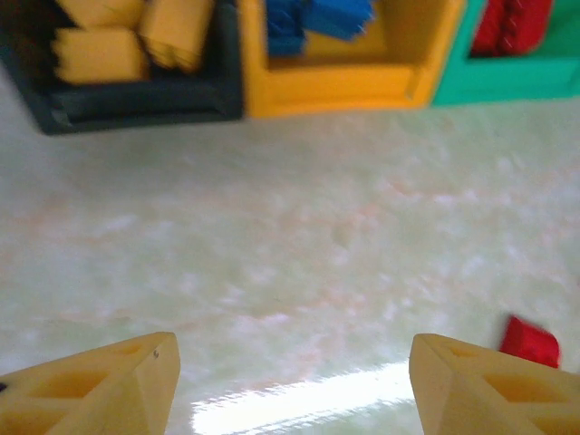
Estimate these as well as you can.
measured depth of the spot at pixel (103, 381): 6.5 cm
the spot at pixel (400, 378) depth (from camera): 25.4 cm
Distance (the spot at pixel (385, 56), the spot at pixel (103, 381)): 27.0 cm
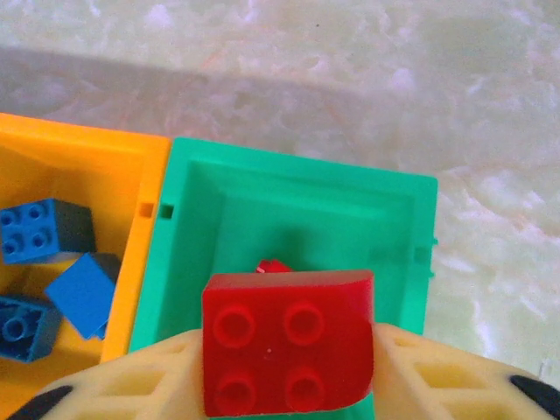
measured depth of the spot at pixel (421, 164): 22.8 cm
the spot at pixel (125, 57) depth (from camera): 24.9 cm
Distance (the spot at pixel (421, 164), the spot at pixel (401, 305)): 11.8 cm
